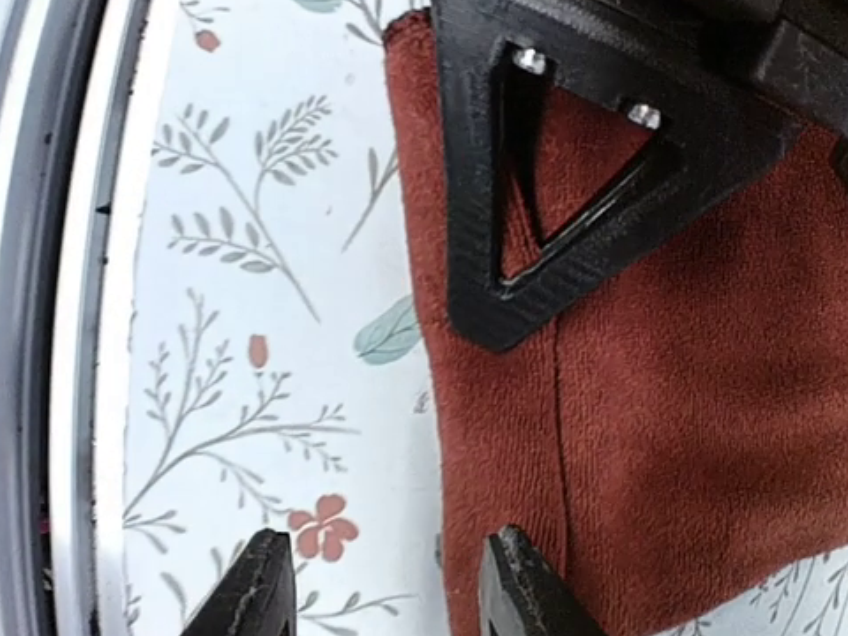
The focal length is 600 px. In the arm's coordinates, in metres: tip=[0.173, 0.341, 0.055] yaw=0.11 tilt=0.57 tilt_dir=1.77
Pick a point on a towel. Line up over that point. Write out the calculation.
Towel: pixel (723, 421)
Going straight down, the gripper lands at: (397, 479)
Error right in the image ≈ 0.082 m
Error up in the image ≈ 0.011 m
Image right, in the arm's axes = (cos(yaw), sin(yaw)) = (cos(0.11), sin(0.11)) = (0.994, 0.110)
Image up, in the arm's axes = (-sin(yaw), cos(yaw)) = (-0.110, 0.994)
Move = error right · image right + error up · image up = 0.082 · (0.994, 0.110) + 0.011 · (-0.110, 0.994) = (0.080, 0.020) m
New position = tip + move = (0.173, 0.341) + (0.080, 0.020) = (0.253, 0.361) m
Length of the move = √(0.080² + 0.020²) = 0.082 m
Already lined up (within 0.02 m)? 0.082 ≥ 0.02, so no
